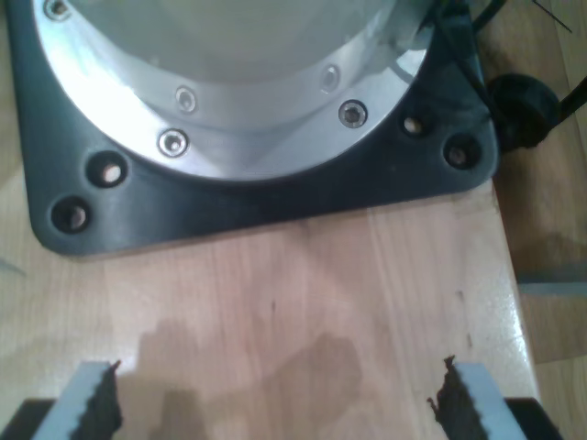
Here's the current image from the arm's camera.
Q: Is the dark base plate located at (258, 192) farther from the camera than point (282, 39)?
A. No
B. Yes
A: B. Yes
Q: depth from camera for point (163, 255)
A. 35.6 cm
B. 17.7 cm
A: B. 17.7 cm
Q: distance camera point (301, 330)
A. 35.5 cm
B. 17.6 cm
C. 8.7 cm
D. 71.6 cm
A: B. 17.6 cm
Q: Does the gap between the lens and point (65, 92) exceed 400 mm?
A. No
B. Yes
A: A. No
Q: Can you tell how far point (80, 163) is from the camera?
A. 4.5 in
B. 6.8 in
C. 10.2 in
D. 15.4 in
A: B. 6.8 in
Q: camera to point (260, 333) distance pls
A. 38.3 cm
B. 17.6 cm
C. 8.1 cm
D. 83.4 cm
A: B. 17.6 cm
